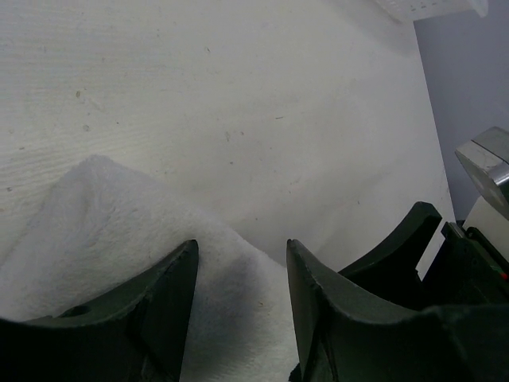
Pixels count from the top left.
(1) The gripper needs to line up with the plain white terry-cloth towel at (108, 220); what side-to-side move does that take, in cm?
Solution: Left by 6.4cm
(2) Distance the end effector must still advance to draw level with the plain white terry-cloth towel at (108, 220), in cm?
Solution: Around 0.8cm
